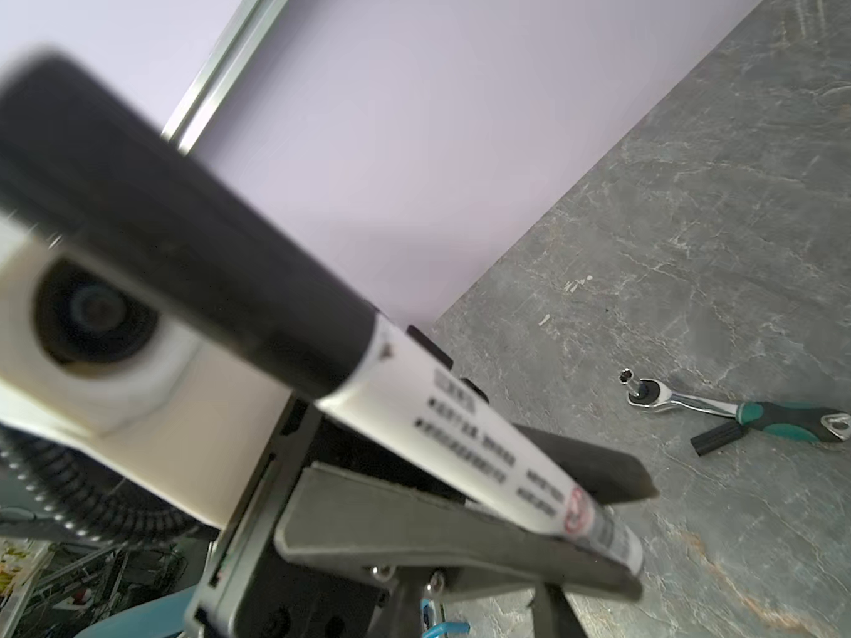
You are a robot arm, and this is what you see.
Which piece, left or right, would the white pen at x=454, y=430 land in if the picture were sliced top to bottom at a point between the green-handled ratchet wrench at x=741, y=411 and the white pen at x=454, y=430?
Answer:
left
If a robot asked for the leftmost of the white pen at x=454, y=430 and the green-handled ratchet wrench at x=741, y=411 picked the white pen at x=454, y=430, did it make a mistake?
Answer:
no
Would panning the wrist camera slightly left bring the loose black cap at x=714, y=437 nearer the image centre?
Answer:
no
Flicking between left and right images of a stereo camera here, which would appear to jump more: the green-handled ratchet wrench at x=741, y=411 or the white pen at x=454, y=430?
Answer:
the white pen
